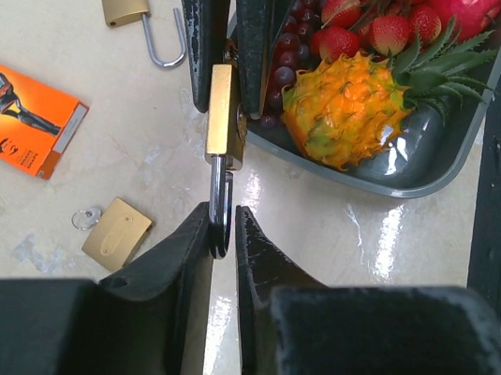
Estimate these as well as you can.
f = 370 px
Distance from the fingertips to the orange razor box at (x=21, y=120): 375 mm.
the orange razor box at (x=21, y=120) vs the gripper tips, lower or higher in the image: Higher.
